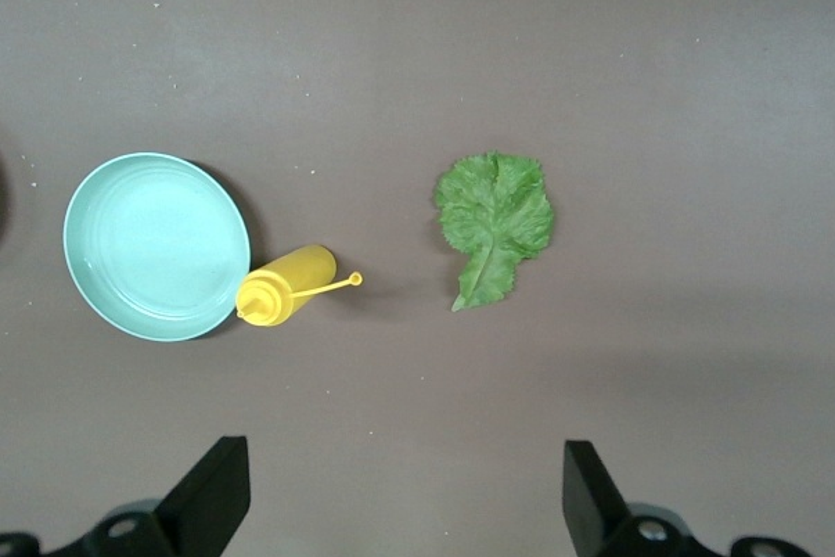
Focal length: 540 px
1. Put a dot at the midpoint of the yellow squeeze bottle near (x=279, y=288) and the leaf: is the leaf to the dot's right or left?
right
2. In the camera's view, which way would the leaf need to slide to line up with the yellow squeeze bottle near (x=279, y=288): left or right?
left
